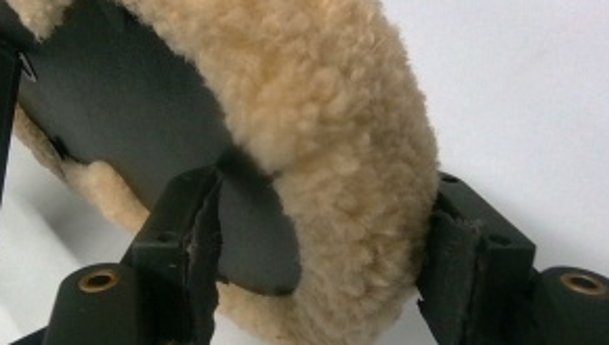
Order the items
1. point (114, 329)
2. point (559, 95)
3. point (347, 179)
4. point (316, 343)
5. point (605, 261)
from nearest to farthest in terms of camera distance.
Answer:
point (114, 329) < point (347, 179) < point (316, 343) < point (605, 261) < point (559, 95)

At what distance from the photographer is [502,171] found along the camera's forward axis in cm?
19.6

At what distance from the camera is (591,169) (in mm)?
192

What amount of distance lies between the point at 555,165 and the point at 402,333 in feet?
0.31

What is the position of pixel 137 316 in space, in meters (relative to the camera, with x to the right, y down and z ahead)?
(-0.023, 0.019, 0.059)

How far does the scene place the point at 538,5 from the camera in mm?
248

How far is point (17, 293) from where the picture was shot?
7.54 inches

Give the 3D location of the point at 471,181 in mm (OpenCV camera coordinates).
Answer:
(69, 4, 196)

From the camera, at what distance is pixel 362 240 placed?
0.08 m

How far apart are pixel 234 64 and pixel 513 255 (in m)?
0.05

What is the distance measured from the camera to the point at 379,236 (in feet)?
0.28

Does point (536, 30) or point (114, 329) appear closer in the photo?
point (114, 329)

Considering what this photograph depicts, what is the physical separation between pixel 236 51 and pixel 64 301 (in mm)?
45

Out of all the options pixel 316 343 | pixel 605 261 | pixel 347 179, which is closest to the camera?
pixel 347 179

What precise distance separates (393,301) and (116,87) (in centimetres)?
9.3

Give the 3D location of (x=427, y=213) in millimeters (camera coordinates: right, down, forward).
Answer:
(23, 8, 90)

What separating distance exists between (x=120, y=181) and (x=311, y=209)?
128 millimetres

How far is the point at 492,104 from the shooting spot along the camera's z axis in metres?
0.22

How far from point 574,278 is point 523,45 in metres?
0.19

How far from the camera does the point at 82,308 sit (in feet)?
0.20

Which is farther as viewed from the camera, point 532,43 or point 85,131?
point 532,43

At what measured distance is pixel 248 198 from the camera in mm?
105

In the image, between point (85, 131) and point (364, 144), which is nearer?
point (364, 144)
